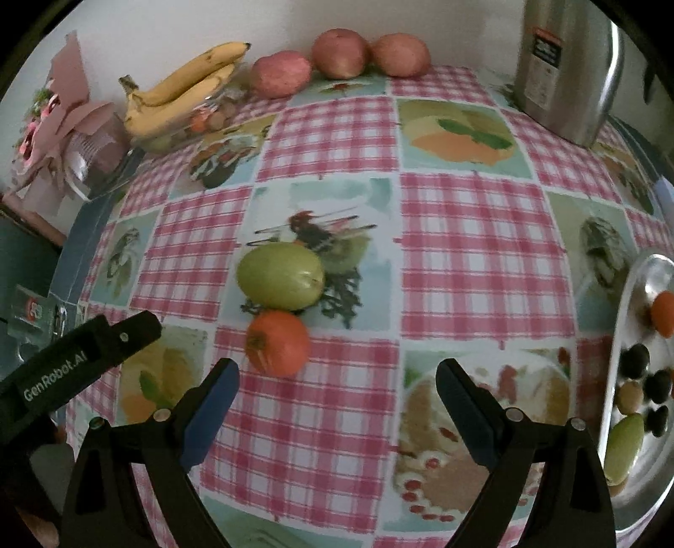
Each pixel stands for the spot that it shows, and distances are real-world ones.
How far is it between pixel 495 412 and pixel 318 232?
150 mm

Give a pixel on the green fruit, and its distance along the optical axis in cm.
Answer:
(280, 276), 13.3 cm

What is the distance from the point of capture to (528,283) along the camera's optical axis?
0.13 meters

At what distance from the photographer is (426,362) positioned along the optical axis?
132mm

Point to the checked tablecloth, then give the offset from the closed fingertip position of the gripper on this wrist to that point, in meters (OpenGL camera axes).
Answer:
(464,236), offset (0.082, 0.071, -0.022)

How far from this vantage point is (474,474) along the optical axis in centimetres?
10.3

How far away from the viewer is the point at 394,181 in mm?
177

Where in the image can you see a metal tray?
(632, 295)

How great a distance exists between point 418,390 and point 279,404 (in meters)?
0.08

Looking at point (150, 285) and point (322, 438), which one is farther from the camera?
point (150, 285)

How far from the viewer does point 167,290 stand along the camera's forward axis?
0.19 meters

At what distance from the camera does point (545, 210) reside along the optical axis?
143 mm

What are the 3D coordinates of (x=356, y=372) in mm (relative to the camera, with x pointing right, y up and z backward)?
(11, -46, -139)

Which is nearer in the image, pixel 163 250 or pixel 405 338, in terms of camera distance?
pixel 405 338

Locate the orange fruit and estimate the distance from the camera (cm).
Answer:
[278,344], 12.2 cm

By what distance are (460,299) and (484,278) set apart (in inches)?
0.87

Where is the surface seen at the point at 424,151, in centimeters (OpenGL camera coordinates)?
(7.2, 11.2, -18.1)

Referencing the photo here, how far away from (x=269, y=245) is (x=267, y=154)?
135 millimetres

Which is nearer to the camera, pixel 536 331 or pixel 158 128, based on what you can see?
pixel 536 331

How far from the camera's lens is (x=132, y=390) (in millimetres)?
166

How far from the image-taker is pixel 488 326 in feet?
0.43
